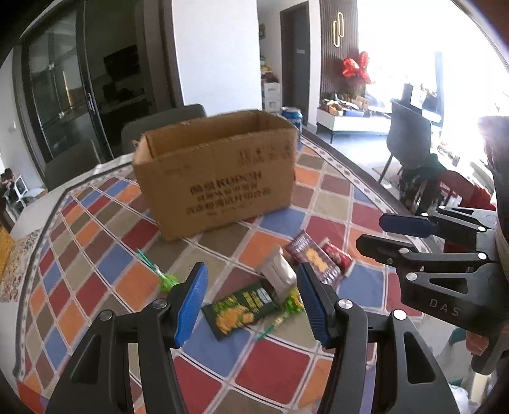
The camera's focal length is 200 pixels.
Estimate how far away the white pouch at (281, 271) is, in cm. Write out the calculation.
Physical size ≈ 3.3 cm
Opposite edges: (268, 281), (290, 265)
Size in the image = √((290 - 268)² + (281 - 265)²) = 27 px
Distance = focal length · physical size / size in the image = 200 · 3.3 / 27 = 24.4 cm
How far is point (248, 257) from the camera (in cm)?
28.4
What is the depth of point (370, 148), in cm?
217.3
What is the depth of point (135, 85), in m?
2.292
